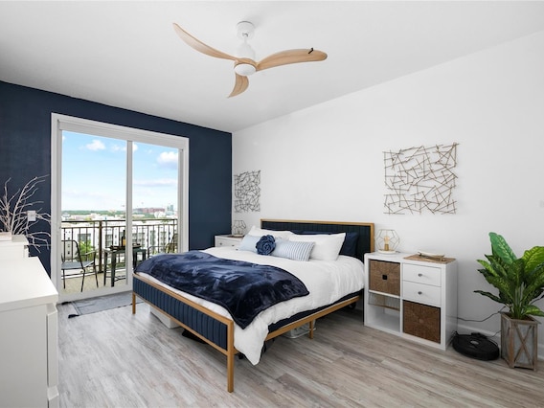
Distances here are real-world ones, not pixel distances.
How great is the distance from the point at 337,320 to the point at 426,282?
112 cm

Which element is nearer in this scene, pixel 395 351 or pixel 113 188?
pixel 395 351

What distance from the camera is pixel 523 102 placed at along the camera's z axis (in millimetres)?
2712

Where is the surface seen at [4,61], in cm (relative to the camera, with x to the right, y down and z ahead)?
(-273, -145, 304)

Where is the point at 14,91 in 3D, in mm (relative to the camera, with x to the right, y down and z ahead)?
(-3113, -1363, 3607)

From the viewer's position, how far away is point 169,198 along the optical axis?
5.09 meters

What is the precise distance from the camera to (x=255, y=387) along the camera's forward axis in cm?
216

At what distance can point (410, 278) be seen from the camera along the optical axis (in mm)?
2952

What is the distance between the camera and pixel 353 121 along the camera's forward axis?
3961mm

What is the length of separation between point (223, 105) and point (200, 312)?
3007 mm

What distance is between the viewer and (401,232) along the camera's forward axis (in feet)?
11.5

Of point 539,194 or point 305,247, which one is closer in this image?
point 539,194

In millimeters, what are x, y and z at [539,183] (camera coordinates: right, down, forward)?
(2289, -177, 2621)

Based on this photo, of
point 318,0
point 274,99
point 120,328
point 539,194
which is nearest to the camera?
point 318,0

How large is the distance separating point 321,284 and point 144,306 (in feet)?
8.11

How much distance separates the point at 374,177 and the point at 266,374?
100 inches

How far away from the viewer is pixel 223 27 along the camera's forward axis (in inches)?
98.1

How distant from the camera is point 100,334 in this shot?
9.88ft

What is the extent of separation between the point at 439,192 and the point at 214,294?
251cm

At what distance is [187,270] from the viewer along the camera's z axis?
2.85 metres

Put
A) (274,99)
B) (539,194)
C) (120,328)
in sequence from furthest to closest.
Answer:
1. (274,99)
2. (120,328)
3. (539,194)

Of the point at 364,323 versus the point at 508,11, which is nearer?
the point at 508,11

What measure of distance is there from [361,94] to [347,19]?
1560 mm
